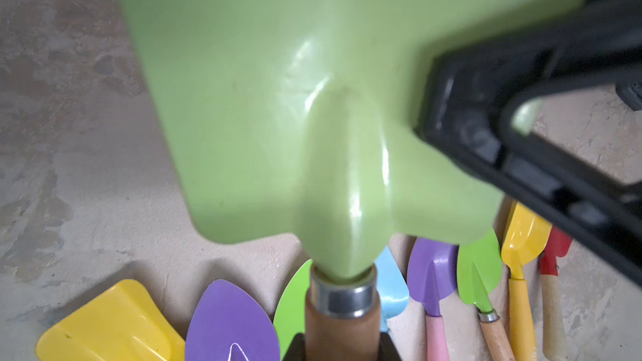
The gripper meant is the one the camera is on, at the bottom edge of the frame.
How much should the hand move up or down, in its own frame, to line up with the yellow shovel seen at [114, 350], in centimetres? 8 down
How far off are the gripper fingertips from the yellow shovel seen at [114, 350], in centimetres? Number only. 19
